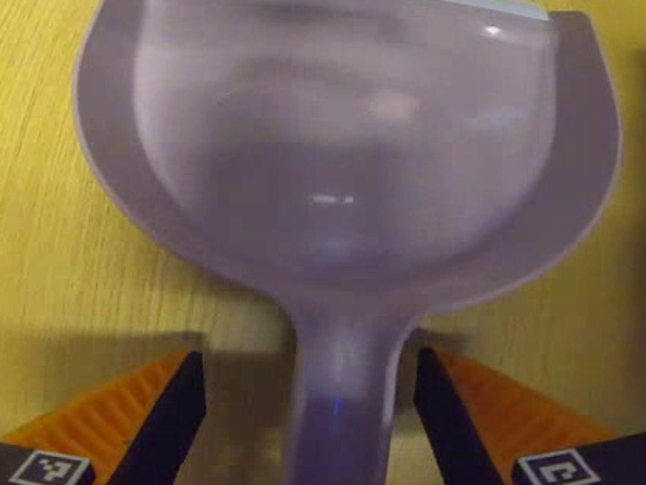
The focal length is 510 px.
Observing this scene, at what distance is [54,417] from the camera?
10.0 cm

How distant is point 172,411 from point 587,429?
0.100 metres

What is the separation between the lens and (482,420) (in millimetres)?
104

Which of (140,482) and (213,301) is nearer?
(140,482)

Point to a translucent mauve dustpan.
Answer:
(344, 124)

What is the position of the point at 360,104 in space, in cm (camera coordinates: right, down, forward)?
(1.3, -5.4, 16.5)

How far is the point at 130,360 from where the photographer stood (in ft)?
0.527

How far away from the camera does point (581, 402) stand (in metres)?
0.182

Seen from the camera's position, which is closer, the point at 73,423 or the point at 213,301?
the point at 73,423

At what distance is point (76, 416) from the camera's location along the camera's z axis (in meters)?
0.102

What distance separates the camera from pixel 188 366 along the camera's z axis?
13.1 cm

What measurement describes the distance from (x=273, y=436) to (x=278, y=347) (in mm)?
38

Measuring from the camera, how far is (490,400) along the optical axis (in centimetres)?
11.2

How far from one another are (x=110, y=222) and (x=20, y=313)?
0.175 feet

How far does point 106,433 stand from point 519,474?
86 mm

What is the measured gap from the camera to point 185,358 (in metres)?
0.134

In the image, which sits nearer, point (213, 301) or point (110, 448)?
point (110, 448)

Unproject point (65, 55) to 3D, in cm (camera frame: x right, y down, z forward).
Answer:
(-10.1, -8.1, 16.2)
